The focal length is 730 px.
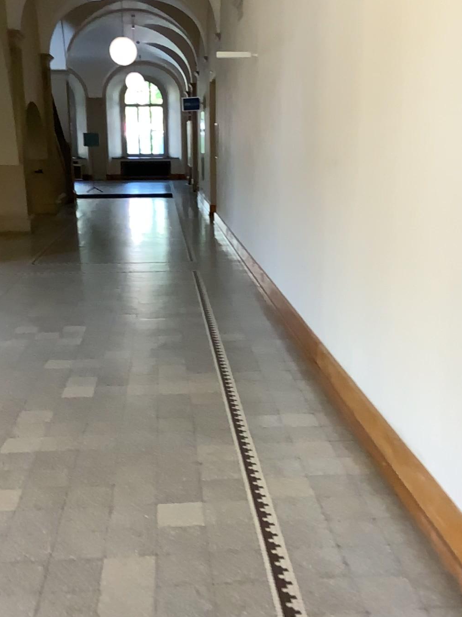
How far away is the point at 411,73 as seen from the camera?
3.07 m

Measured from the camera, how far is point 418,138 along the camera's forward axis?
3.01 meters

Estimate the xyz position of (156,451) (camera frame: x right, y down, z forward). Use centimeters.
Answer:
(-37, 72, 368)

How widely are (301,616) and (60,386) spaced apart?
2.63 metres

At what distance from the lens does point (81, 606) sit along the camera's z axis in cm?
244

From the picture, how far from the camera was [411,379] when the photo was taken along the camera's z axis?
3139 millimetres

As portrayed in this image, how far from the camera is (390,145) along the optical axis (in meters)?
3.37

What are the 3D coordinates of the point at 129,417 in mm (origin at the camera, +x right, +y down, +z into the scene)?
(-577, 617, 4136)

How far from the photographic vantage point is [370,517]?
3.04 meters

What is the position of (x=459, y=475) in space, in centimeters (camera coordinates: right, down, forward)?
(83, 60, 265)

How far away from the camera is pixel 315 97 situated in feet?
16.1

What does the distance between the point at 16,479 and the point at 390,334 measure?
1.87 meters

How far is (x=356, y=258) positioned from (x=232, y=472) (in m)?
1.37

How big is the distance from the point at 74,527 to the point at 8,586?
43 centimetres

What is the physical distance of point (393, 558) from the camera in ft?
8.99

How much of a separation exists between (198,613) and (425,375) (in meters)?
1.29

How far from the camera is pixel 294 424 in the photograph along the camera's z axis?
4.06 m
